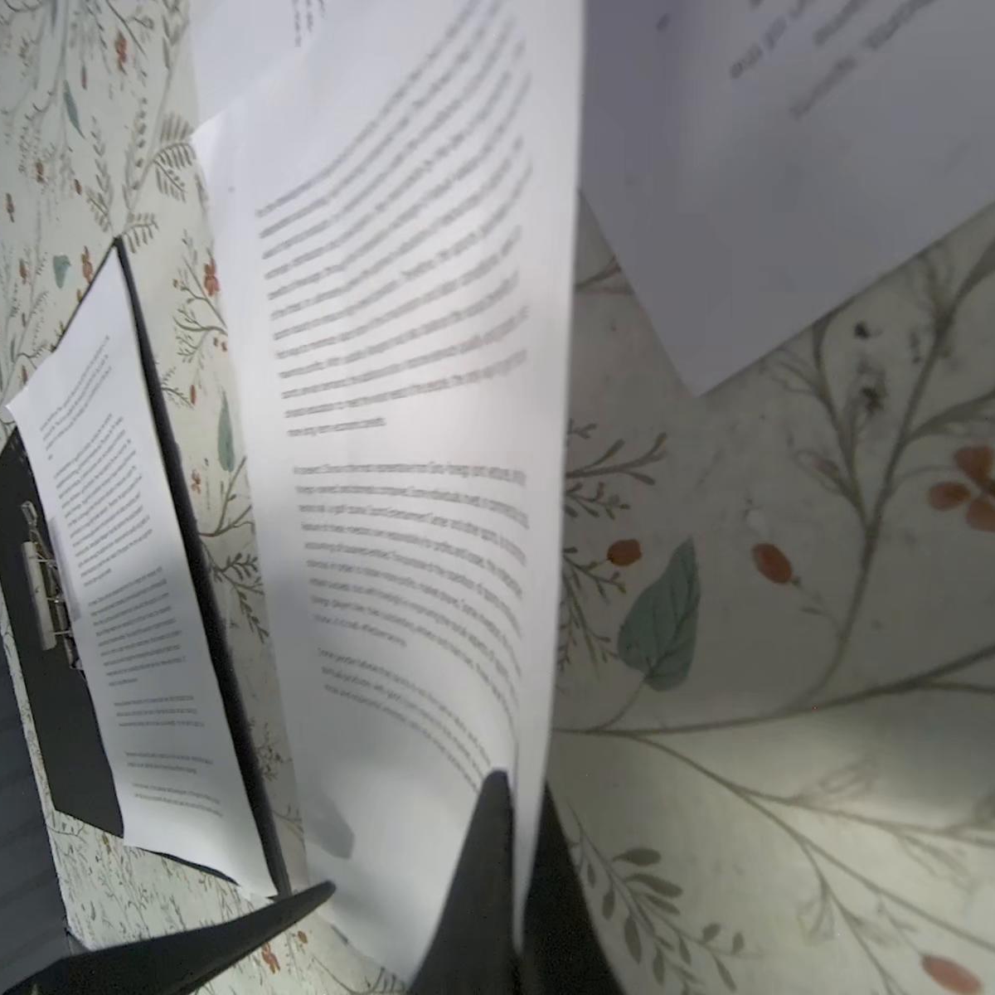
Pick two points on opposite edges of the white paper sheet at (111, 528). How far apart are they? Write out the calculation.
Real size ≈ 29.8 cm
Opposite edges: (64, 335), (194, 862)
Apparent size = √((194 − 64)² + (862 − 335)²) = 543 px
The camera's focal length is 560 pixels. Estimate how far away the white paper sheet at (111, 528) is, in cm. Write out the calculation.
Distance = focal length × real size ÷ apparent size = 560 × 29.8 ÷ 543 = 30.7 cm
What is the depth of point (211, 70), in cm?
19.7
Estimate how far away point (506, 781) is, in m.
0.088
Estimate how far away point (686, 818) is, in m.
0.123
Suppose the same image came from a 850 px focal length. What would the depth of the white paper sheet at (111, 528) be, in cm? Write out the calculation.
Distance = focal length × real size ÷ apparent size = 850 × 29.8 ÷ 543 = 46.6 cm
